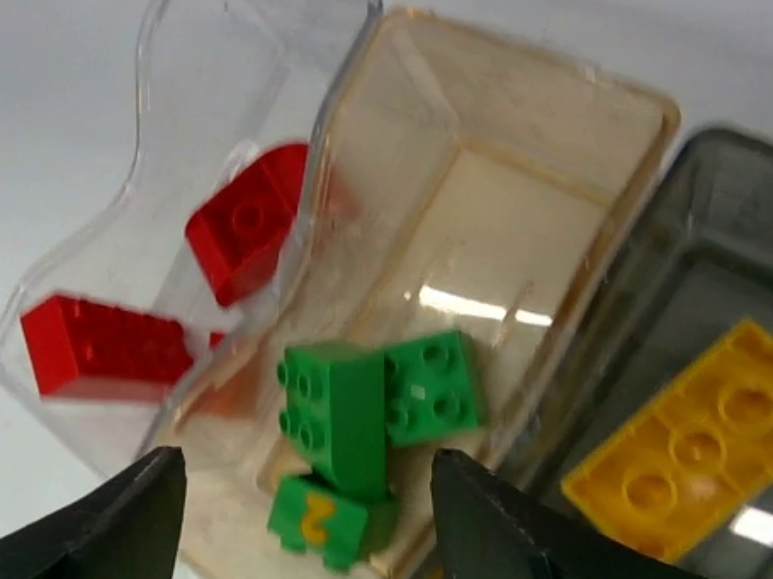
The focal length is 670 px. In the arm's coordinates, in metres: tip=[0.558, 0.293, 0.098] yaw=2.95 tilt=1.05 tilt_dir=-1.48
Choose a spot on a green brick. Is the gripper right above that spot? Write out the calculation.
Green brick: pixel (328, 523)
Spot straight below the gripper: (413, 459)
Offset right in the picture ≈ -0.020 m
Offset up in the picture ≈ -0.019 m
Picture right, in the arm's axes = (cos(yaw), sin(yaw)) = (cos(2.95), sin(2.95)) = (-0.982, 0.190)
Picture up, in the arm's axes = (-sin(yaw), cos(yaw)) = (-0.190, -0.982)
Move = offset right · picture right + offset up · picture up = -0.020 · (-0.982, 0.190) + (-0.019) · (-0.190, -0.982) = (0.023, 0.015) m
New position = tip + move = (0.558, 0.293) + (0.023, 0.015) = (0.581, 0.308) m
Distance to move = √(0.023² + 0.015²) = 0.027 m
Lined up (within 0.02 m)? 0.027 ≥ 0.02, so no
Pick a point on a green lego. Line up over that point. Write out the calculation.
Green lego: pixel (434, 381)
Spot straight below the gripper: (413, 459)
Offset right in the picture ≈ 0.012 m
Offset up in the picture ≈ 0.024 m
Picture right, in the arm's axes = (cos(yaw), sin(yaw)) = (cos(2.95), sin(2.95)) = (-0.982, 0.190)
Picture up, in the arm's axes = (-sin(yaw), cos(yaw)) = (-0.190, -0.982)
Move = offset right · picture right + offset up · picture up = 0.012 · (-0.982, 0.190) + 0.024 · (-0.190, -0.982) = (-0.016, -0.021) m
New position = tip + move = (0.558, 0.293) + (-0.016, -0.021) = (0.542, 0.272) m
Distance to move = √((-0.016)² + (-0.021)²) = 0.026 m
Lined up before moving (within 0.02 m)? 0.026 ≥ 0.02, so no
